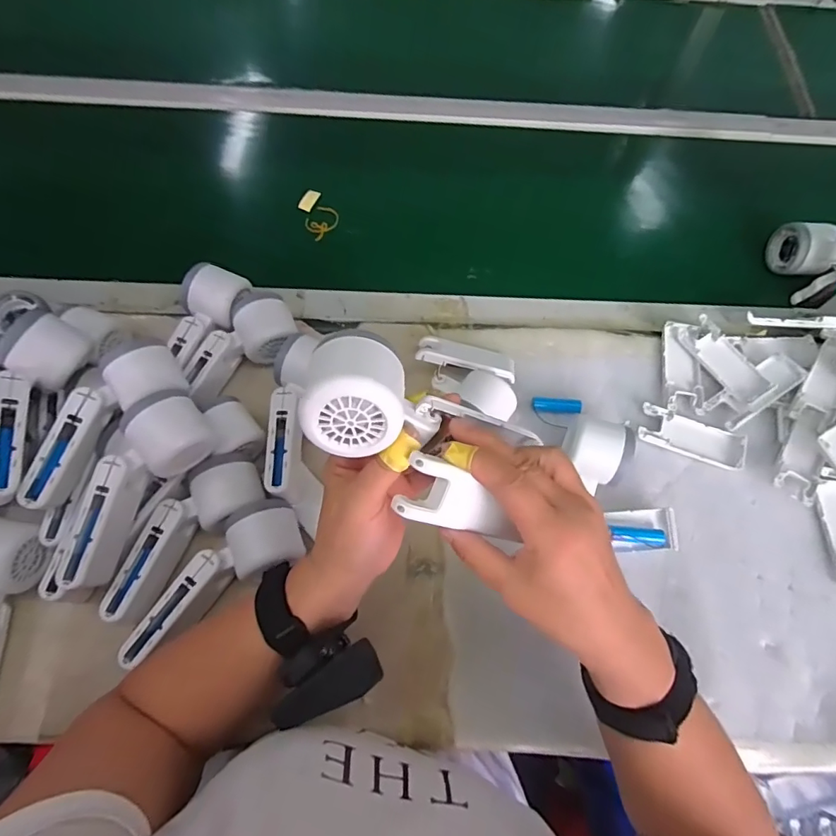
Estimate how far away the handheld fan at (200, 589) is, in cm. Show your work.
Edges: (119, 651), (300, 531)
Actual span ≈ 18.7 cm
Apparent span = √((300 − 119)² + (651 − 531)²) = 217 px
Focal length ≈ 490 px
Distance = focal length × actual span ÷ apparent span = 490 × 18.7 ÷ 217 = 42.2 cm
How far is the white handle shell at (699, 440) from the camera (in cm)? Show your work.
Edges: (639, 427), (744, 464)
Actual span ≈ 11.6 cm
Apparent span = √((744 − 639)² + (464 − 427)²) = 111 px
Distance = focal length × actual span ÷ apparent span = 490 × 11.6 ÷ 111 = 51.2 cm
